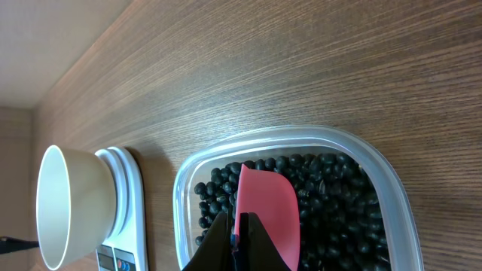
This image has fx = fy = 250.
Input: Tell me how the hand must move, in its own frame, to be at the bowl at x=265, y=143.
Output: Right 1.6 centimeters / up 0.5 centimeters / forward 6.0 centimeters.
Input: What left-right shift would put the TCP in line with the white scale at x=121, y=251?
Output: Left 17.8 centimeters.
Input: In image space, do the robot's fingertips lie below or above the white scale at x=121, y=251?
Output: Above.
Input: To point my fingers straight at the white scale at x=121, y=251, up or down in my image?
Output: Down.
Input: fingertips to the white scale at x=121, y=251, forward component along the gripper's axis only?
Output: Roughly 18.6 centimeters.
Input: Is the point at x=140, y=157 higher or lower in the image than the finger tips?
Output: Higher.
